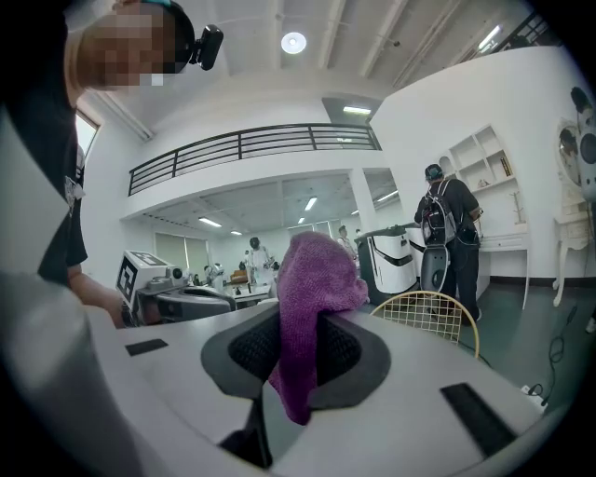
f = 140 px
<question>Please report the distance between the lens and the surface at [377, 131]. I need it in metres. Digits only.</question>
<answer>2.65</answer>
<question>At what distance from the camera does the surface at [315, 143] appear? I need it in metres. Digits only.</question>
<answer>2.75</answer>
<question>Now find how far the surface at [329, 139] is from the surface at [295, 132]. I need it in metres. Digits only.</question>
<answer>0.77</answer>
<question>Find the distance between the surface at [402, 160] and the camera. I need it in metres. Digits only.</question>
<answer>2.23</answer>
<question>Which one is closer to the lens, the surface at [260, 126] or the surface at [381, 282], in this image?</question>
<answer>surface at [381, 282]</answer>
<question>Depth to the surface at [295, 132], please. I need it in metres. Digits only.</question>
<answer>2.73</answer>
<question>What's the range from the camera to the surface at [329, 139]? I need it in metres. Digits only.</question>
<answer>2.82</answer>
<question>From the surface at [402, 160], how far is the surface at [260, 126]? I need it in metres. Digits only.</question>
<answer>3.15</answer>
